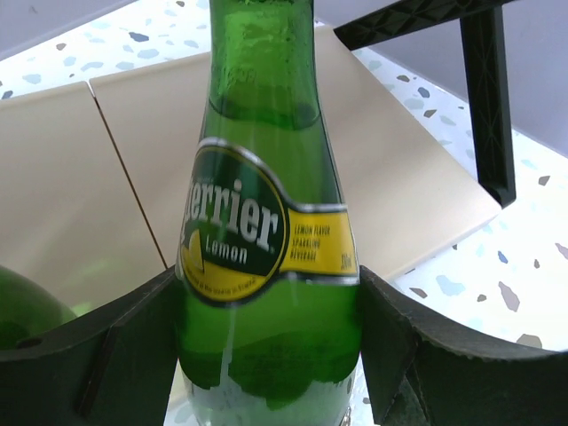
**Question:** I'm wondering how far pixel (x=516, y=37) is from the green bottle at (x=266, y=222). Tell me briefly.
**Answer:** Roughly 39.3 cm in a straight line.

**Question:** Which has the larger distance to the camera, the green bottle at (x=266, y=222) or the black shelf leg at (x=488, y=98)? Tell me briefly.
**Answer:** The black shelf leg.

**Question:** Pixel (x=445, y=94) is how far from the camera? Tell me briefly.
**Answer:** The camera is 36.0 cm from pixel (x=445, y=94).

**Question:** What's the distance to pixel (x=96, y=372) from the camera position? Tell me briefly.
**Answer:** Around 7.5 cm.

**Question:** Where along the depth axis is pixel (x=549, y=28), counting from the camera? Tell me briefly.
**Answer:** It's 32.3 cm away.

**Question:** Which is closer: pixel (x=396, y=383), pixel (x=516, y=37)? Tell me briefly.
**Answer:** The closer one is pixel (x=396, y=383).

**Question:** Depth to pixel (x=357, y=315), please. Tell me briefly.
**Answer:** Roughly 10.9 cm.

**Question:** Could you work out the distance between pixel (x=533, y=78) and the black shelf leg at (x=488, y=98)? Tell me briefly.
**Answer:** ~15.7 cm

